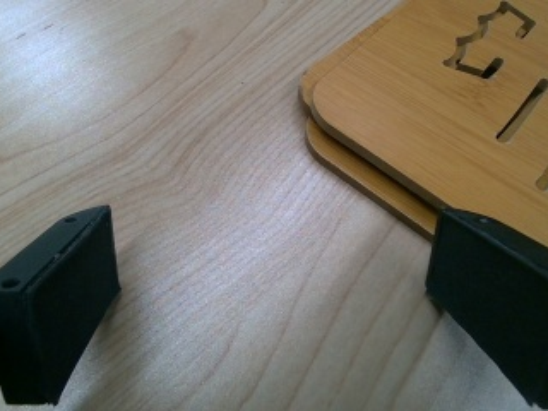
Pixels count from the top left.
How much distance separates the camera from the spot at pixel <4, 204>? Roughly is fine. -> About 103 millimeters.
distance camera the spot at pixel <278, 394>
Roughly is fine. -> About 87 millimeters.
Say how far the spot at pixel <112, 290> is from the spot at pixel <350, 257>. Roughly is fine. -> About 64 millimeters.
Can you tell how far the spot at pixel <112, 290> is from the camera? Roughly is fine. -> About 90 millimeters.
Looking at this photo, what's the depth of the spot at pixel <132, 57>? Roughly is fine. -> About 135 millimeters.
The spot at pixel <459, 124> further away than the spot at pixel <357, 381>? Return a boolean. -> True
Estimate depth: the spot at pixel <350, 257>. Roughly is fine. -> About 105 millimeters.
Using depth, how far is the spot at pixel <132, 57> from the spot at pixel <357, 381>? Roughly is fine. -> About 130 millimeters.
